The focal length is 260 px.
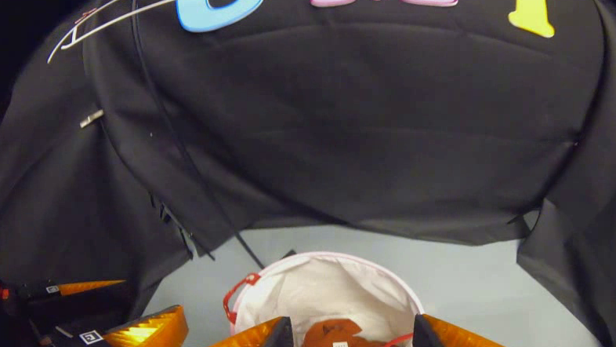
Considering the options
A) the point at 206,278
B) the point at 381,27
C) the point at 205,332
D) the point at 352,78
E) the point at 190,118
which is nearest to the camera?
the point at 381,27

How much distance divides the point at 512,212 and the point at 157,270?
196.3 cm

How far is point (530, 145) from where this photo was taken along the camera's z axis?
0.595 metres

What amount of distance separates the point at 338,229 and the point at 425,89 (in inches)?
36.33

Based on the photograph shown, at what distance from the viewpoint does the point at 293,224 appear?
1.312 meters

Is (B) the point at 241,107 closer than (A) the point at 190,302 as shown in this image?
Yes

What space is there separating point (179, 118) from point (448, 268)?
4.344 feet

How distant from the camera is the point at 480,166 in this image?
0.721m

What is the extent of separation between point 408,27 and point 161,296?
6.195 ft

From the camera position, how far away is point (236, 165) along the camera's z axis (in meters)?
0.942

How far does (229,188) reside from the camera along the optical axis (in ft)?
3.400

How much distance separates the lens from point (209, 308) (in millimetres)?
1133

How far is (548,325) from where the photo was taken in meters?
0.516

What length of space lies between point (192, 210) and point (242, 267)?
471 millimetres

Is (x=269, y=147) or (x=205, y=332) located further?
(x=205, y=332)

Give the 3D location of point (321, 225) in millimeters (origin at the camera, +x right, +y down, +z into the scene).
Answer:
(70, 314, 1317)

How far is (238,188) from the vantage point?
41.04 inches

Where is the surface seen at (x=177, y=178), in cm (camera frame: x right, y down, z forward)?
(-55.2, 0.1, 96.2)

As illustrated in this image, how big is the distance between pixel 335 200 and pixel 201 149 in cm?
57.6

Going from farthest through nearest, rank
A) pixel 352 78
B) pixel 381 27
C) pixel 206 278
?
1. pixel 206 278
2. pixel 352 78
3. pixel 381 27

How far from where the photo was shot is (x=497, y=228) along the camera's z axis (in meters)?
0.964

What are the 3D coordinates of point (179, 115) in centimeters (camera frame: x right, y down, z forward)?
(-46.3, -25.1, 79.5)
